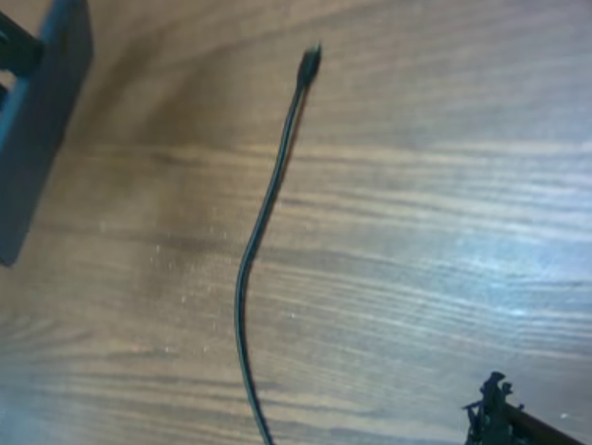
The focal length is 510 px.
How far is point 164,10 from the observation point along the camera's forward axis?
43.9 cm

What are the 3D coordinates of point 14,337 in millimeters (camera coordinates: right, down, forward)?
(-278, 114, 468)

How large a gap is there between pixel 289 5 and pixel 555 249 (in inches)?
9.61

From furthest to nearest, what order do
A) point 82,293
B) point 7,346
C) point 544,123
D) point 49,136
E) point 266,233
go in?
1. point 7,346
2. point 82,293
3. point 266,233
4. point 544,123
5. point 49,136

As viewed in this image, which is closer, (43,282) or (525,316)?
(525,316)

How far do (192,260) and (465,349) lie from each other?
201mm

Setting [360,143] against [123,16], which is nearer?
[360,143]

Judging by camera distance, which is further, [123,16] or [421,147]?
[123,16]

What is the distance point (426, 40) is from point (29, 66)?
237 millimetres

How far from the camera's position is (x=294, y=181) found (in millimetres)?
362

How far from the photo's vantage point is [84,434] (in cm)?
41.4

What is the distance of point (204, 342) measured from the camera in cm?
37.4

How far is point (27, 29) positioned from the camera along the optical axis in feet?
1.721

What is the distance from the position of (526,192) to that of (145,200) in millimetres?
279

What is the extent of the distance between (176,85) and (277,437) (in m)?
0.285

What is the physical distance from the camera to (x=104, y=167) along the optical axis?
1.454ft

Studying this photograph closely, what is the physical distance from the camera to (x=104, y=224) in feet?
1.424

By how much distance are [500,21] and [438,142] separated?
77mm

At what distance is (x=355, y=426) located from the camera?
0.320 metres

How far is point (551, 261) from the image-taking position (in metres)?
0.291

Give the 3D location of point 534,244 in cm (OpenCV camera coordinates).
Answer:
(12.8, 1.2, 29.5)

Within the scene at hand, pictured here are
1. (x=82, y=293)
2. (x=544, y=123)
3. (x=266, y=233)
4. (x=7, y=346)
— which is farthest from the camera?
(x=7, y=346)

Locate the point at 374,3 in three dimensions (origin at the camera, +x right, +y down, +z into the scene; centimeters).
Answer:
(5.1, -14.6, 35.6)
